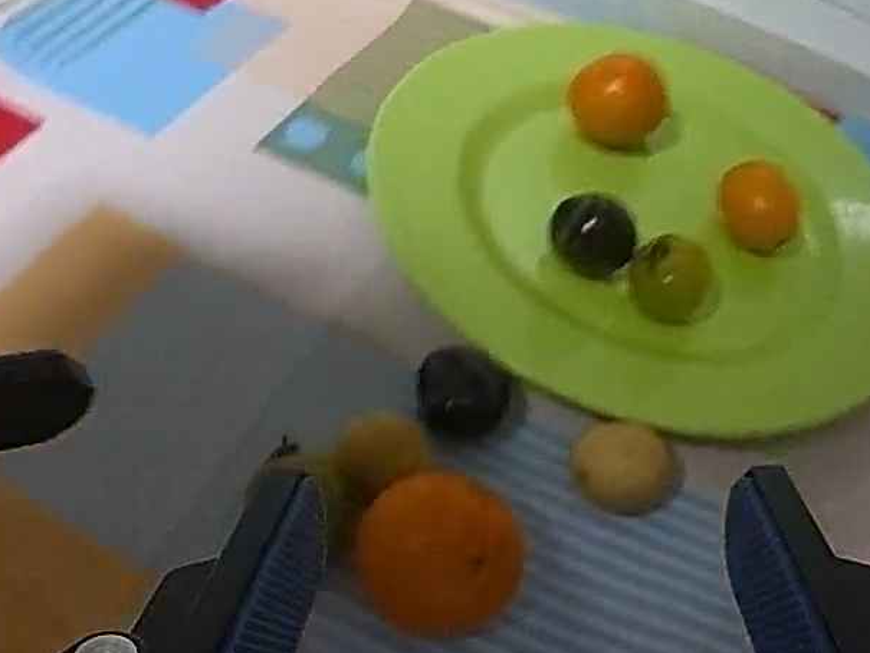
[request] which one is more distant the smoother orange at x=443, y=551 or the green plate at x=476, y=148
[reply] The green plate is further away.
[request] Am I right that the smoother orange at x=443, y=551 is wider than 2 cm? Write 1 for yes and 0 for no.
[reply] 1
